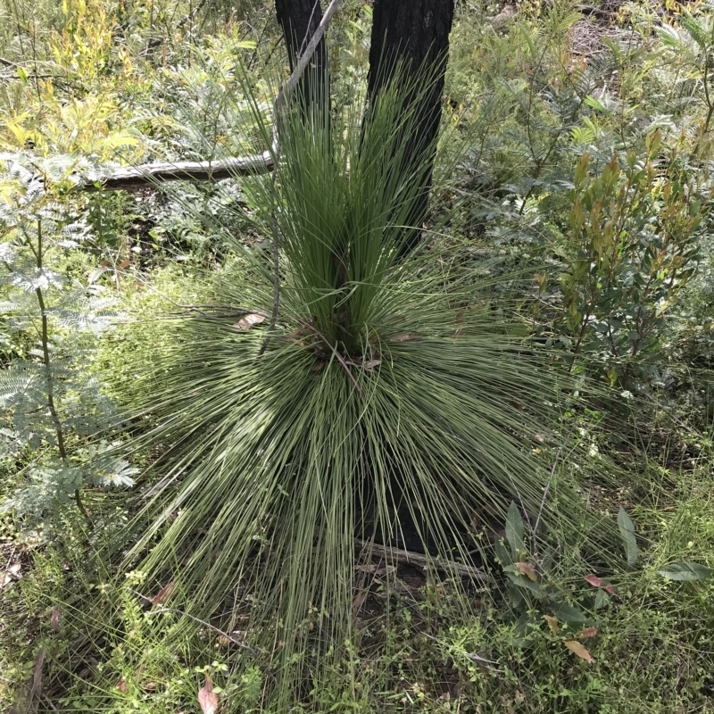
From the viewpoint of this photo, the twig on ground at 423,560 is 8.0 feet away.
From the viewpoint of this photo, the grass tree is 8.0 feet away.
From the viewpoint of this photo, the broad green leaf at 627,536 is 7.7 feet away.
